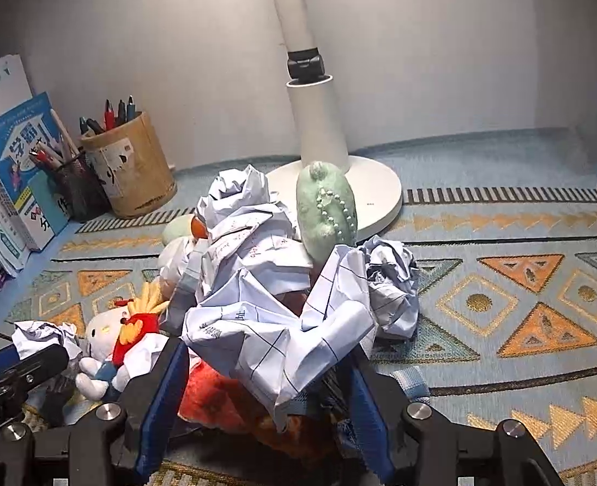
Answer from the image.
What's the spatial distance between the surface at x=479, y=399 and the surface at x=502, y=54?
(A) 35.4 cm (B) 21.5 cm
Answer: A
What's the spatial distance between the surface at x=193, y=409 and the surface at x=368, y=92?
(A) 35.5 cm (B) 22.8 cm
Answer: A
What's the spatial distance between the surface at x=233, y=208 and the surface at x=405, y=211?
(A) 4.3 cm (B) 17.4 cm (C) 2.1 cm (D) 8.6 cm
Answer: B
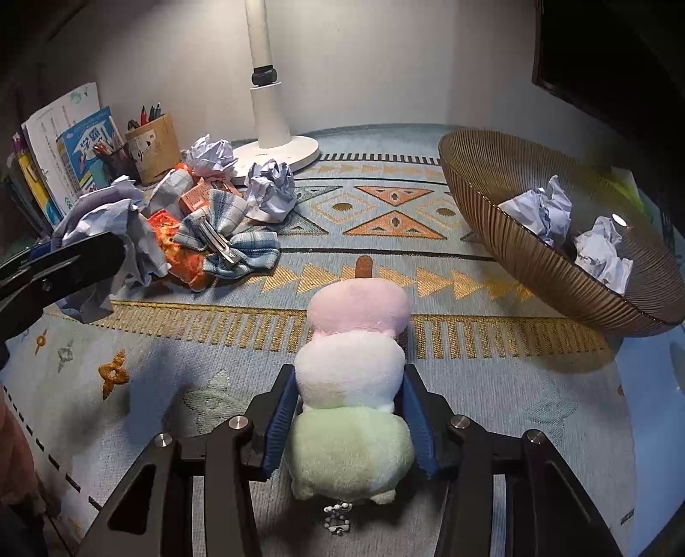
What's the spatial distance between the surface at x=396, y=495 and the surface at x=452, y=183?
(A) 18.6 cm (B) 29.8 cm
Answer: A
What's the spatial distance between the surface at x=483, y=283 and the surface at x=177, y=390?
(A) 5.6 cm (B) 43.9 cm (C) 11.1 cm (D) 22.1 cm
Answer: D
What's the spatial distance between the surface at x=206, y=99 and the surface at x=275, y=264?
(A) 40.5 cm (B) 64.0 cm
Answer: A
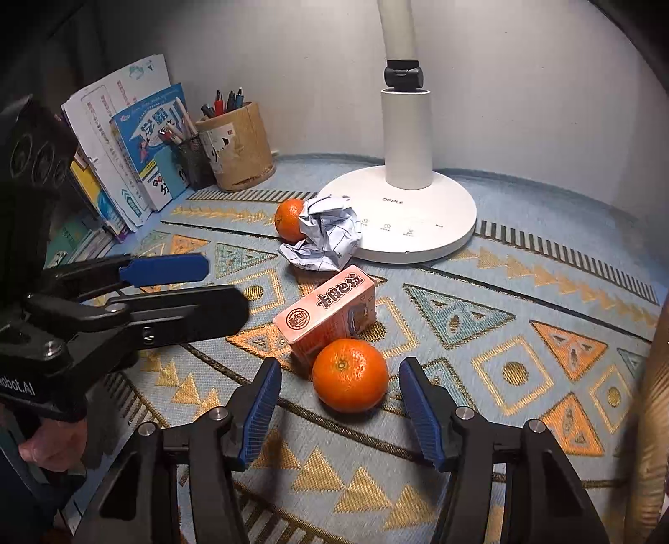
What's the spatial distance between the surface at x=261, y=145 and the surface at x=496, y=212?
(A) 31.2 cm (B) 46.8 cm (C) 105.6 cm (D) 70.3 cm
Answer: A
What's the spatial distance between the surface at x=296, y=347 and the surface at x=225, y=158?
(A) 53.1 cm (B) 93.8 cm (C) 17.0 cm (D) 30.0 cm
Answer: D
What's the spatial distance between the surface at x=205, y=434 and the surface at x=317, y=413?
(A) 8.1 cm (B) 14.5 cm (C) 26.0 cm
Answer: A
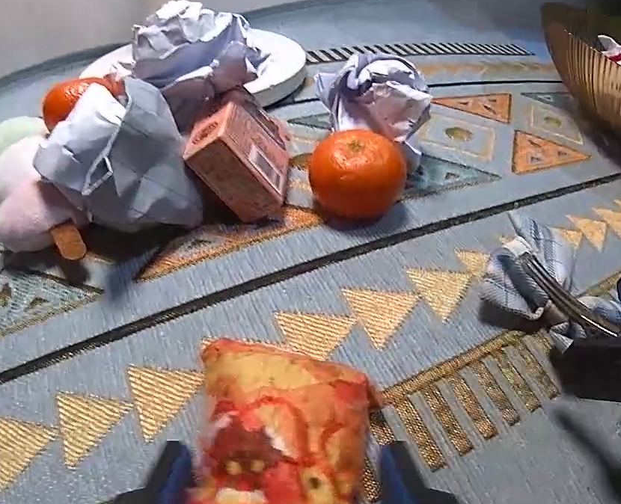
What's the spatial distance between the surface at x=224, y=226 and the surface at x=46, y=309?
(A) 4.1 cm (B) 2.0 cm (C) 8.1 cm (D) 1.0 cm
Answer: C
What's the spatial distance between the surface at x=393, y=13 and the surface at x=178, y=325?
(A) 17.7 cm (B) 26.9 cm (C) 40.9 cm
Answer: C
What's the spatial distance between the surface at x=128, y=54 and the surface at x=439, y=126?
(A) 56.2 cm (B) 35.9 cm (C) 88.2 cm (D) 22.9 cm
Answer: D
